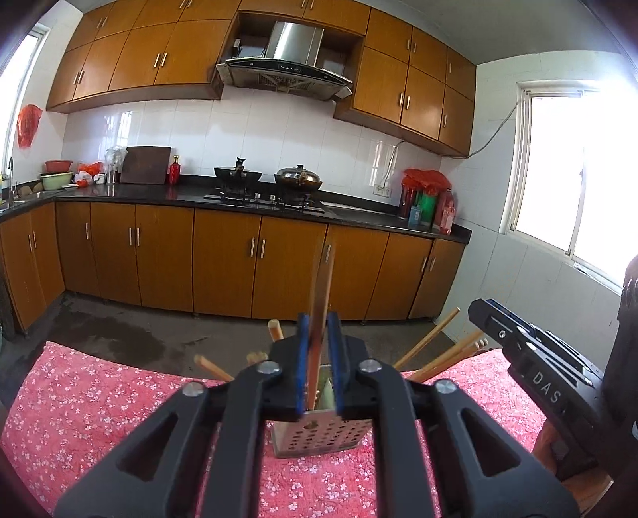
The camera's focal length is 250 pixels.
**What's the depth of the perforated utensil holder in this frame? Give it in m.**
0.25 metres.

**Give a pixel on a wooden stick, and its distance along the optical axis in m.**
(x=321, y=319), 0.12 metres

